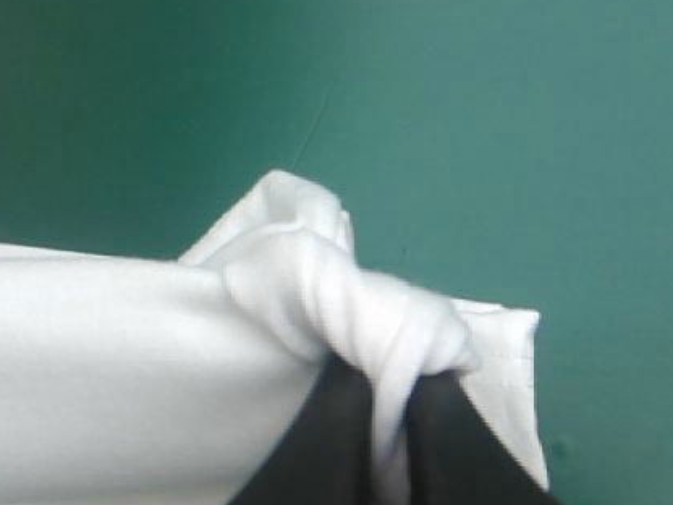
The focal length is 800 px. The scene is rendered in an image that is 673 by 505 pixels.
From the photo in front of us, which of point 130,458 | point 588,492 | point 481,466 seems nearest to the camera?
point 481,466

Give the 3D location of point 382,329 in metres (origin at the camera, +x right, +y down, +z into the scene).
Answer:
(0.006, 0.010, 0.109)

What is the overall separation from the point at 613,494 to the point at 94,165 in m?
0.176

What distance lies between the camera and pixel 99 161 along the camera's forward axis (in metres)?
0.249

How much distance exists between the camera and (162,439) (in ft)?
0.547

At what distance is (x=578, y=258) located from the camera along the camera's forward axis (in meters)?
0.225

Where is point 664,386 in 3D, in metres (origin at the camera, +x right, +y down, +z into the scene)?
(0.088, 0.036, 0.215)

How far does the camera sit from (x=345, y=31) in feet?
0.815

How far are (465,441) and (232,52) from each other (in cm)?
18.7

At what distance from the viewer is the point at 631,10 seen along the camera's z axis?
0.780 feet

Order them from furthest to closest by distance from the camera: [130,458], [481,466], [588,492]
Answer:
[588,492] → [130,458] → [481,466]

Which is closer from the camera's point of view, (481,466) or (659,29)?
(481,466)

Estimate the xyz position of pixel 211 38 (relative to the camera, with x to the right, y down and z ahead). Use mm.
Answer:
(-40, -69, 254)

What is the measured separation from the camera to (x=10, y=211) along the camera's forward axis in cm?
24.9

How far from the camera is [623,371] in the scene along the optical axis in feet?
0.712

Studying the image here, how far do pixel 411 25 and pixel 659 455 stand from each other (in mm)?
143

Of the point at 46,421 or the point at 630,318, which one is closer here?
the point at 46,421

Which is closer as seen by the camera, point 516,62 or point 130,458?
point 130,458

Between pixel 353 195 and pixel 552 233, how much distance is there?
0.059 metres

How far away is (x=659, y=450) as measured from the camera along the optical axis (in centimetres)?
21.2

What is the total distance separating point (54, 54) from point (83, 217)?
0.057 metres

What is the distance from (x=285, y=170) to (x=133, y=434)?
0.099 meters

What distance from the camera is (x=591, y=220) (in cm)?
22.6
